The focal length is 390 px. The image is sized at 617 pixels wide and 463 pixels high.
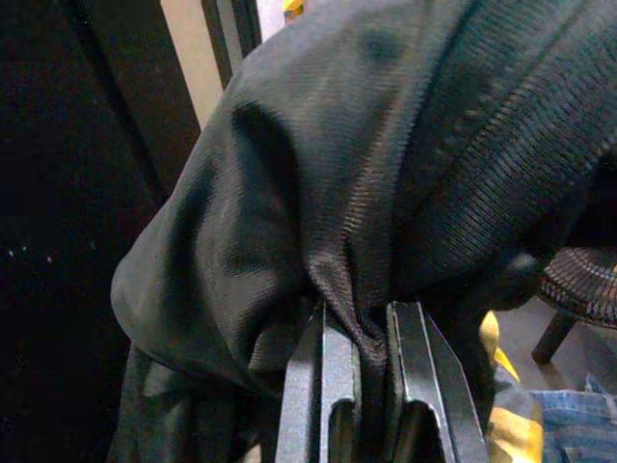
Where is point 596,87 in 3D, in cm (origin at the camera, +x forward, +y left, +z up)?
(6.7, -4.9, 2.5)

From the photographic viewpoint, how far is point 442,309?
0.329ft

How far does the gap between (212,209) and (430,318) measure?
6.6cm

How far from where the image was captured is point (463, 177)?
7.7cm

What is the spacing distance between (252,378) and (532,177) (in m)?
0.089

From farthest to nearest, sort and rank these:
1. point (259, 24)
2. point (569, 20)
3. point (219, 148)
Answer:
point (259, 24)
point (219, 148)
point (569, 20)

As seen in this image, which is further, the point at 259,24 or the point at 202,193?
the point at 259,24

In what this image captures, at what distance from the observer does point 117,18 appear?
12.26 inches

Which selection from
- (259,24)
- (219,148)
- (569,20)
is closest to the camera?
(569,20)

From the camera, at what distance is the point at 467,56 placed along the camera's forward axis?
7.2 centimetres

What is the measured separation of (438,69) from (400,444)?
71mm

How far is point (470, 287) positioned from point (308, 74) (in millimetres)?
62

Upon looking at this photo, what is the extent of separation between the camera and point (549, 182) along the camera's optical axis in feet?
0.237

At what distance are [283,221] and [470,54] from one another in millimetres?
52

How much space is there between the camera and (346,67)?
0.080 meters

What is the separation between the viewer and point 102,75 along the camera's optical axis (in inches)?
11.90

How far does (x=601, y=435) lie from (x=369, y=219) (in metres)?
0.828

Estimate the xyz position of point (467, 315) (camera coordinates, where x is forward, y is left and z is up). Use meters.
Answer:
(0.101, -0.040, -0.022)

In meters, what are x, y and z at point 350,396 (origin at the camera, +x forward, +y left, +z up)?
(0.069, -0.007, -0.029)

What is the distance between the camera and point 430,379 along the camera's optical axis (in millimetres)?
71

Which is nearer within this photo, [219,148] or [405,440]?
[405,440]

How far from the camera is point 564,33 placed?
67 mm
